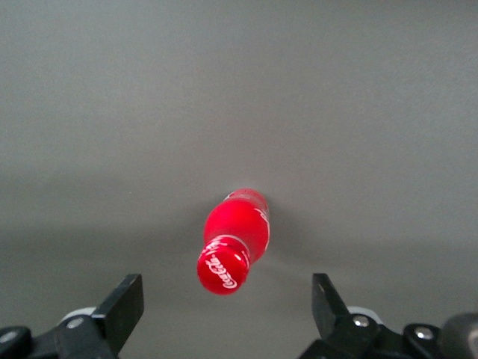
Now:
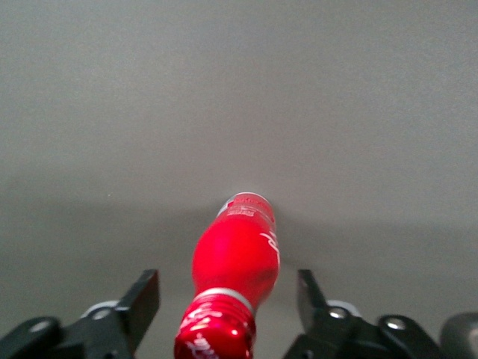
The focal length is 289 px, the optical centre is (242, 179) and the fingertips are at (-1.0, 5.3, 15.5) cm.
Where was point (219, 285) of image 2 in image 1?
[226, 232]
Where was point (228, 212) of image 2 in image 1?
[229, 198]
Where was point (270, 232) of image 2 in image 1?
[263, 210]
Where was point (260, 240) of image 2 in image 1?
[254, 213]
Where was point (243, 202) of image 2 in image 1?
[243, 192]
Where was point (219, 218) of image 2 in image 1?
[223, 202]
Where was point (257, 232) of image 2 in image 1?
[252, 208]
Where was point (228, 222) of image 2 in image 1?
[231, 202]
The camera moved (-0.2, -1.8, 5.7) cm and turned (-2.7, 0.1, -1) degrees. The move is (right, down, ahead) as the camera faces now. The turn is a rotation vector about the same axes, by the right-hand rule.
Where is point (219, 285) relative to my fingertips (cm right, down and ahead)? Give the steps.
Match in image 1: (226, 232)
Lens distortion: small
Without the rotation = (226, 232) rotated by (2.7, -0.1, 1) degrees = (225, 218)
Shift in y = 218 - 285 = -67 px
Pixels from centre = 218 - 179 = 39 px
Depth = (focal length · move down - pixels from centre · move ahead) / shift = (289 · (-1.8) - 39 · 5.7) / (-67) = (-520.2 - 222.3) / (-67) = -742.5 / (-67) = 11.1 cm
Right of the camera = (x - centre x) · depth / focal length = (219 - 242) · 11.1 / 289 = -0.9 cm
Down from the camera = (y - centre y) · depth / focal length = (285 - 179) · 11.1 / 289 = 4.1 cm
From the fingertips = (right, down, depth) - fingertips = (-0.9, 4.1, 11.1) - (-1.0, 5.3, 15.5) = (0.1, -1.2, -4.4) cm
Would closing now pinch that exact spot? no
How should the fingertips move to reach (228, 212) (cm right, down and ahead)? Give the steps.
Match in image 1: (229, 198)
Lens distortion: small
Without the rotation = (229, 198) rotated by (2.7, -0.1, 1) degrees = (228, 184)
Shift in y = 184 - 212 = -28 px
Pixels from centre = 184 - 179 = 5 px
Depth = (focal length · move down - pixels from centre · move ahead) / shift = (289 · (-1.8) - 5 · 5.7) / (-28) = (-520.2 - 28.5) / (-28) = -548.7 / (-28) = 19.6 cm
Right of the camera = (x - centre x) · depth / focal length = (228 - 242) · 19.6 / 289 = -0.9 cm
Down from the camera = (y - centre y) · depth / focal length = (212 - 179) · 19.6 / 289 = 2.2 cm
From the fingertips = (right, down, depth) - fingertips = (-0.9, 2.2, 19.6) - (-1.0, 5.3, 15.5) = (0.1, -3.1, 4.1) cm
Would closing now pinch that exact spot? no
